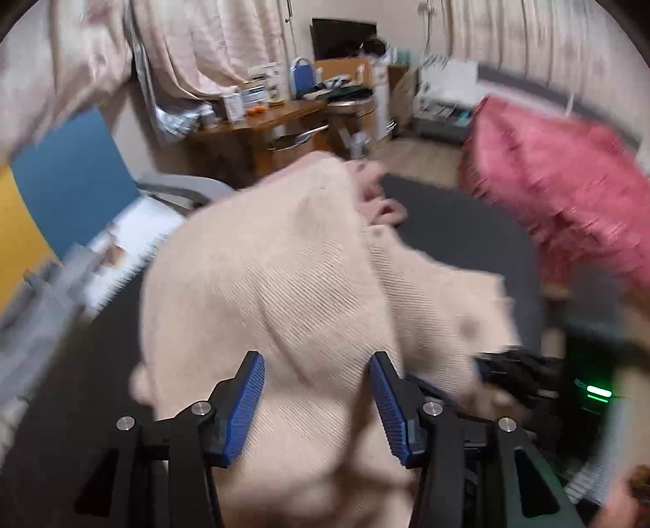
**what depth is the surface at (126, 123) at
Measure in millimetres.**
Around 798 millimetres.

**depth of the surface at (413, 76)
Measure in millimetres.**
Its depth is about 1958 millimetres.

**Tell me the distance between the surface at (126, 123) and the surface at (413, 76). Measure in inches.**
The distance is about 92.9 inches.

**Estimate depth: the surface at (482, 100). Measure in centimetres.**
Approximately 151.8 centimetres.

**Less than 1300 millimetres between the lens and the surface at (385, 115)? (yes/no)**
No.

